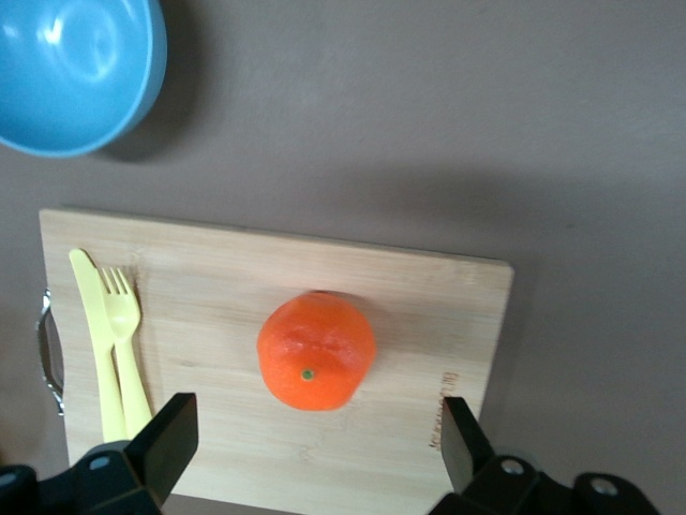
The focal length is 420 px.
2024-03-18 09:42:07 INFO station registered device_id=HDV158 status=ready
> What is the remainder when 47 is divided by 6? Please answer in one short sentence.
The remainder is 5.
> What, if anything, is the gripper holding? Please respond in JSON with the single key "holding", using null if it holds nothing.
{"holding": null}
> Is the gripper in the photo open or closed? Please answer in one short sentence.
The gripper is open.
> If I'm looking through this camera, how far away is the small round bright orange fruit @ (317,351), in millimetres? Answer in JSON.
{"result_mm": 244}
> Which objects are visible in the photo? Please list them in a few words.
Blue bowl, wooden board, yellow knife and fork, orange fruit, black gripper fingers
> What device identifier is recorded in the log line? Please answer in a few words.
HDV158
